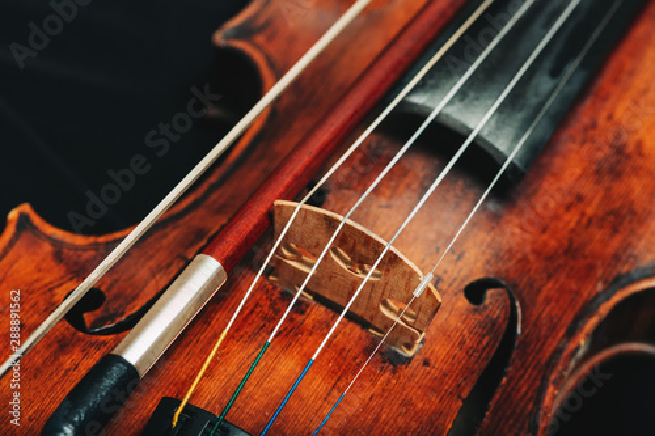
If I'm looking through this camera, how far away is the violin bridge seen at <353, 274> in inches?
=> Maybe 7.3 inches.
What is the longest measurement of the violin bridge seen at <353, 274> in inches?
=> It measures roughly 1.6 inches.
